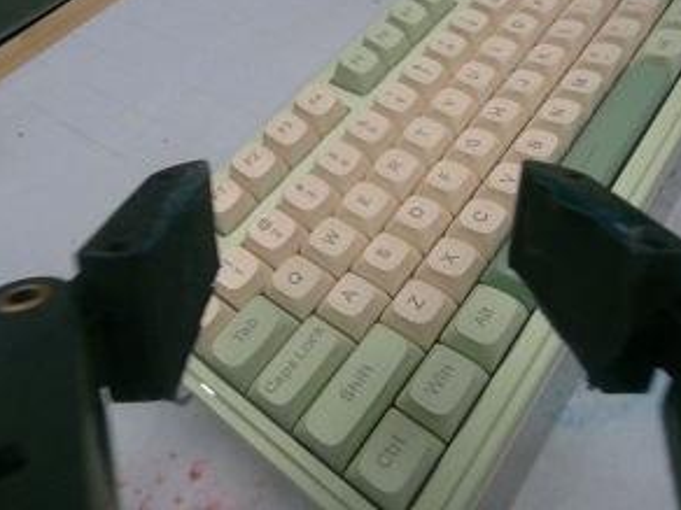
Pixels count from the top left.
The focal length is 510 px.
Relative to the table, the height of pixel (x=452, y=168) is 3.0 centimeters.
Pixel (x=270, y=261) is 3.0 centimeters above the table.
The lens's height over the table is 16.8 centimeters.
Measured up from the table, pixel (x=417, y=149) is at 3.0 centimeters.
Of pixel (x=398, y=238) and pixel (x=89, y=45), pixel (x=89, y=45) is lower.
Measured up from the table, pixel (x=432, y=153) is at 2.9 centimeters.
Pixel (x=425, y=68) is 3.5 centimeters above the table.
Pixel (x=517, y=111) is 3.0 centimeters above the table.
